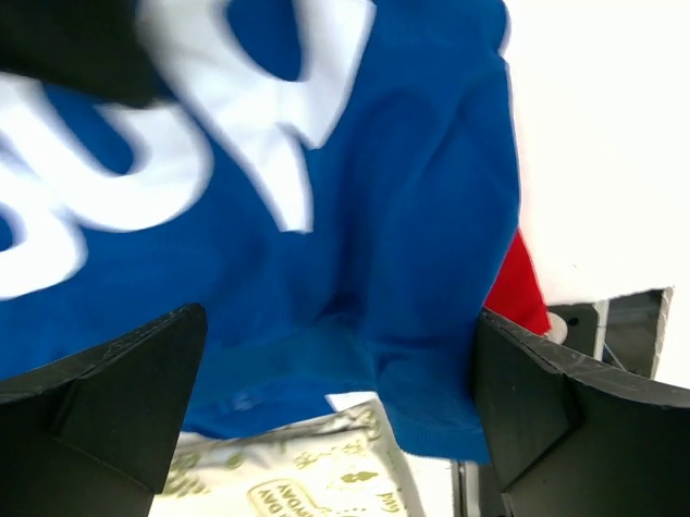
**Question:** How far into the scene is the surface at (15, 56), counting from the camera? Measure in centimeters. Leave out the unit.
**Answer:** 10.5

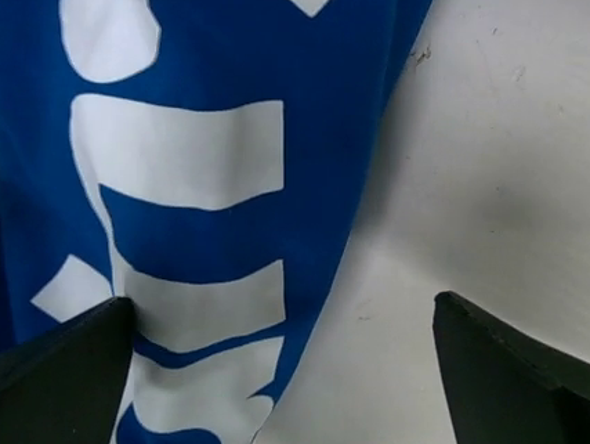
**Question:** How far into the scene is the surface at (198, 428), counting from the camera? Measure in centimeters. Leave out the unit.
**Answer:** 16.2

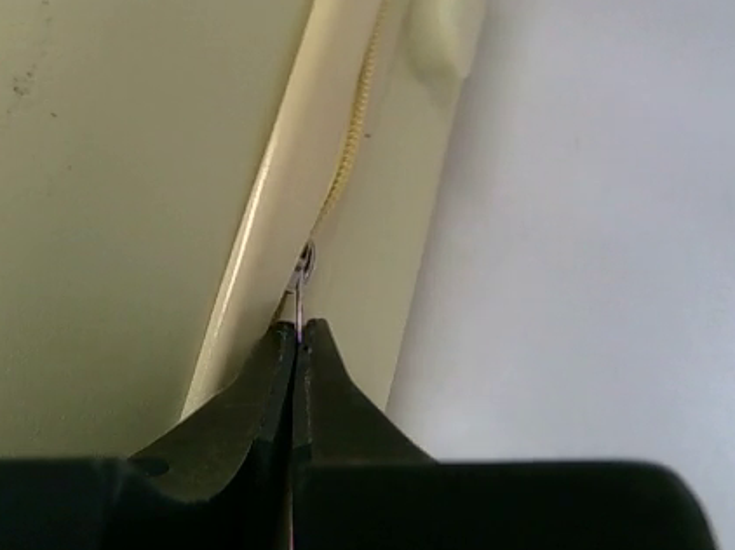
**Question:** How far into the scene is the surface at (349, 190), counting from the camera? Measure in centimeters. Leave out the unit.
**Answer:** 17.6

